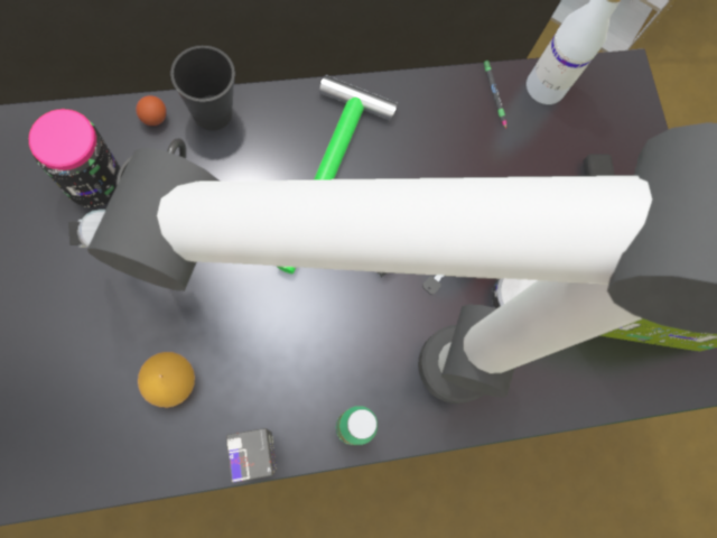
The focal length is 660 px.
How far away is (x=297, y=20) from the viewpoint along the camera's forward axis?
1226 millimetres

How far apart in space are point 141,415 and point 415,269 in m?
0.552

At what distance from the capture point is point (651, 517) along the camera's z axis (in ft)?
5.267

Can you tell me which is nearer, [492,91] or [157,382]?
[157,382]

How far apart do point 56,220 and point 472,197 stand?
685 millimetres

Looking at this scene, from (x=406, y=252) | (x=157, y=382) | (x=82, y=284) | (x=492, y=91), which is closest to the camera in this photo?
(x=406, y=252)

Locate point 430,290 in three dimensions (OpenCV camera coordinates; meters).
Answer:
(0.098, 0.029, 0.888)

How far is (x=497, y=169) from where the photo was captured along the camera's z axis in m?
0.949

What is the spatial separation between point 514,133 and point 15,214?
700mm

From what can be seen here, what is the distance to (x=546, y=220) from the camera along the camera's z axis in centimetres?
34.0

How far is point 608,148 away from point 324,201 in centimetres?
70.8

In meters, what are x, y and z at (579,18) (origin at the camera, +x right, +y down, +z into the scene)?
(0.279, -0.316, 0.830)

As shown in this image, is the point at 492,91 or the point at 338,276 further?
the point at 492,91

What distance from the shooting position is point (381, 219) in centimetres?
38.1

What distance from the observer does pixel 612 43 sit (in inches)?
76.28

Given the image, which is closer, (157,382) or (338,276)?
(157,382)

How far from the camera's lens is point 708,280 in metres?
0.289

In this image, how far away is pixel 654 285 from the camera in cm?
31.1

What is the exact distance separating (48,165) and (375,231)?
20.79 inches

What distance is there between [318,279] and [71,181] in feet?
1.075

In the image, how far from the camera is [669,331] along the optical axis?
2.694 feet

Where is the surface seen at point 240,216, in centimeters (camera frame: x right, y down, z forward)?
(-7.6, -3.4, 42.5)

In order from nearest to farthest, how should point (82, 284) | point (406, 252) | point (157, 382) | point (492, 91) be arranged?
point (406, 252), point (157, 382), point (82, 284), point (492, 91)
